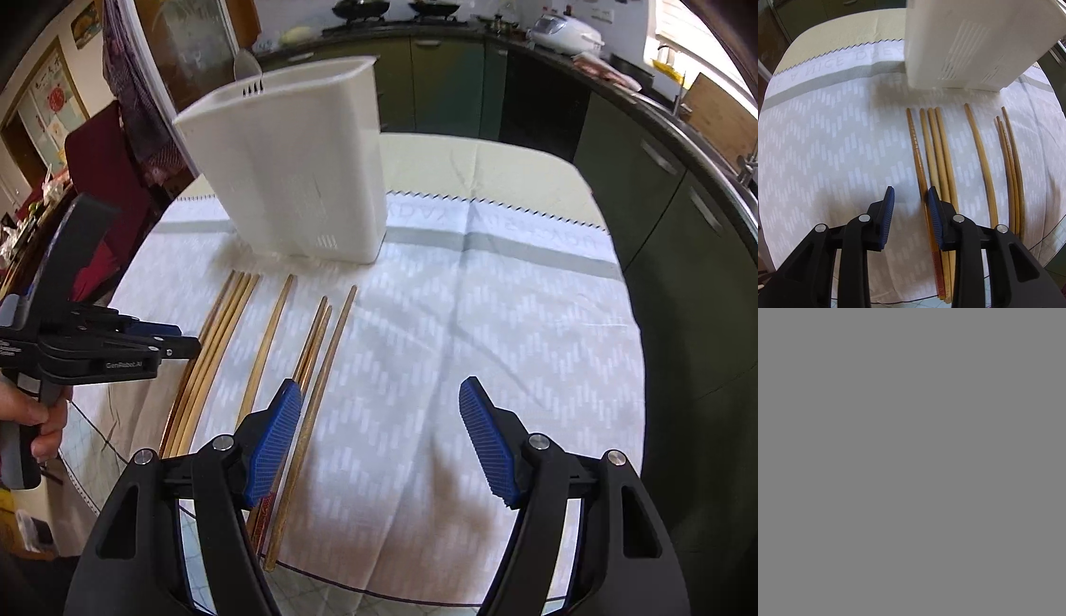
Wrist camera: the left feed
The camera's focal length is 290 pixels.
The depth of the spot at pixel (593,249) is 9.0 inches.
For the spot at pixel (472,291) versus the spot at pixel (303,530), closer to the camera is the spot at pixel (303,530).
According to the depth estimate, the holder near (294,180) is 6.8 inches from the camera.
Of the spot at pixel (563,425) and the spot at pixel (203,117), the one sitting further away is the spot at pixel (563,425).
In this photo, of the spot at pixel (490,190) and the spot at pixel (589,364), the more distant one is the spot at pixel (490,190).
